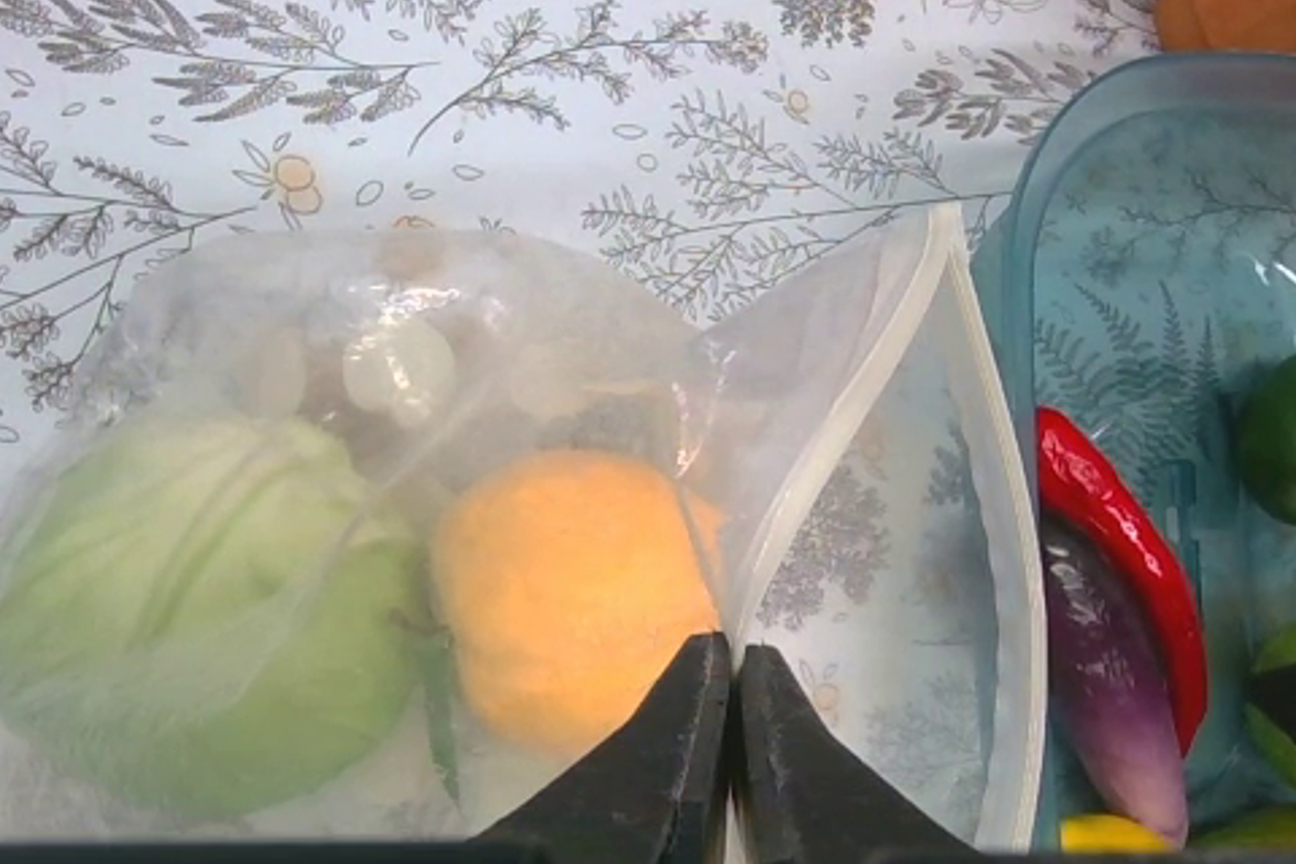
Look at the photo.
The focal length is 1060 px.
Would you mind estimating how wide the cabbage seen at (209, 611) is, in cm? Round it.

10 centimeters

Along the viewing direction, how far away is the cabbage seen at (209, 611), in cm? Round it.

24 centimeters

